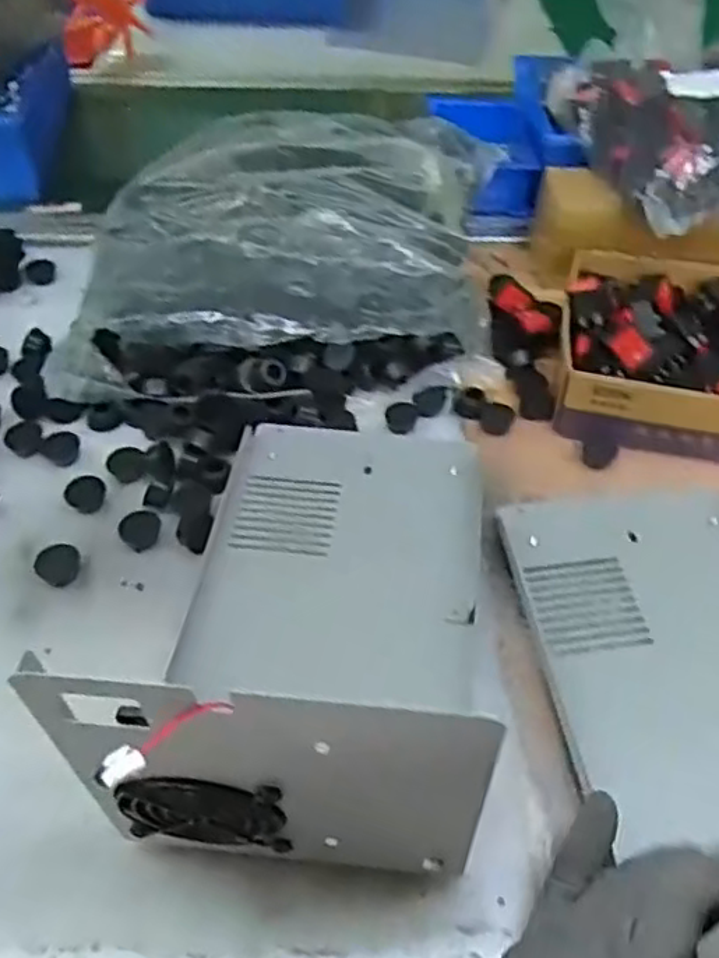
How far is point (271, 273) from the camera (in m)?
0.617
